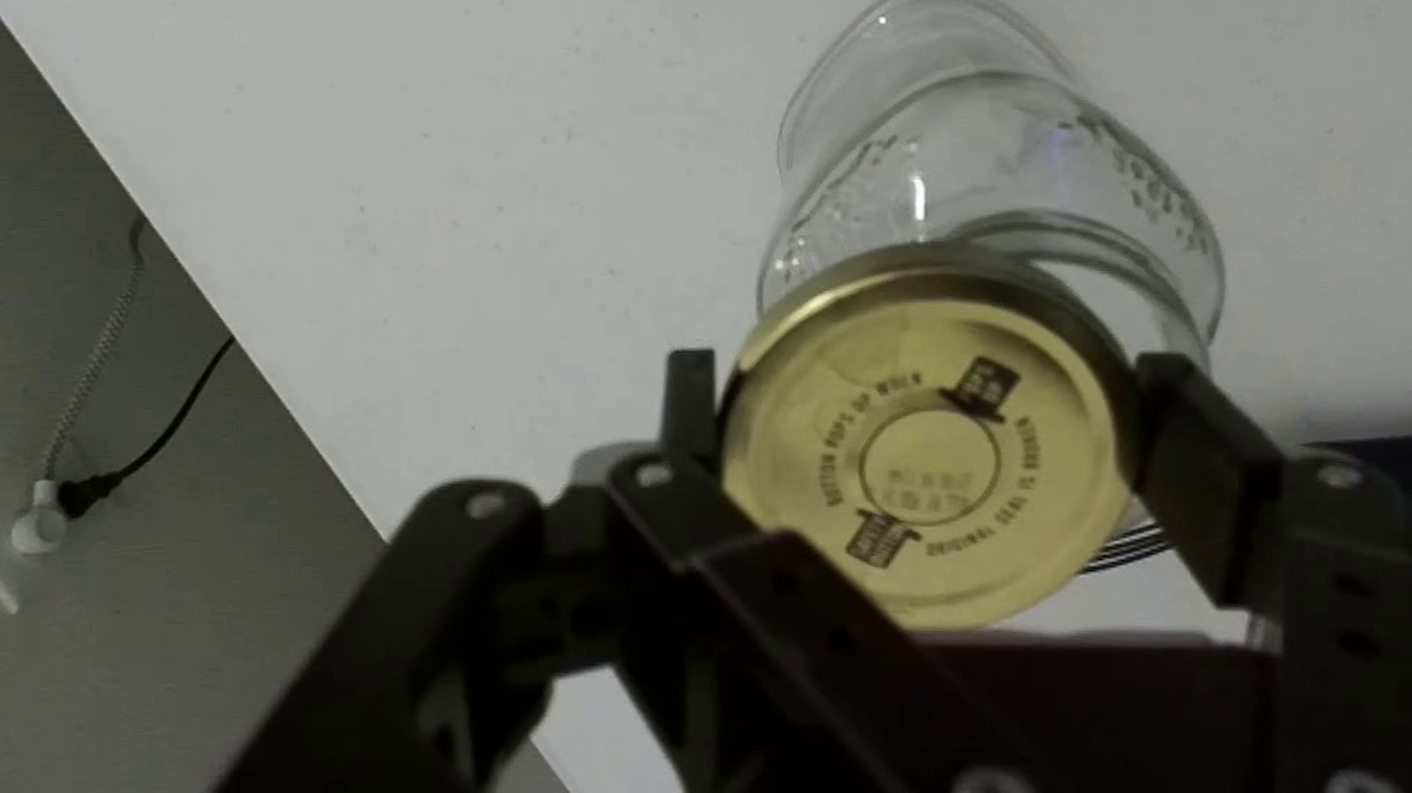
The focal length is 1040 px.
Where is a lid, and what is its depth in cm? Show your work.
Location: (932, 385)
Edges: (771, 309), (1106, 539)
Size in the image = sqrt((1106 - 771)^2 + (539 - 309)^2) = 406 px
Physical size: about 6.5 cm
Depth = focal length * physical size / size in the image = 1040 * 6.5 / 406 = 16.7 cm
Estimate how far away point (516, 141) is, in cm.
33.5
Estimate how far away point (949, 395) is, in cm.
16.0
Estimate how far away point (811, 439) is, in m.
0.163
